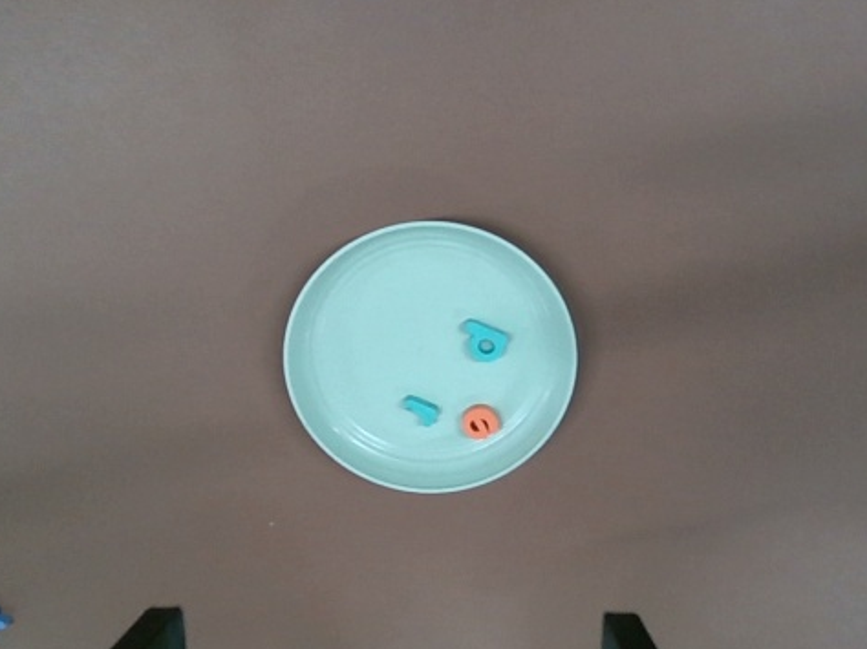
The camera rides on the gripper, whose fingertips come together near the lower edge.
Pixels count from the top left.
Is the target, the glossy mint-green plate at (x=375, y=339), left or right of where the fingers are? Left for the glossy mint-green plate at (x=375, y=339).
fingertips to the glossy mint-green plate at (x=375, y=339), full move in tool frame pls Move the gripper 3.6 cm to the left, 4.3 cm up and 33.8 cm forward.
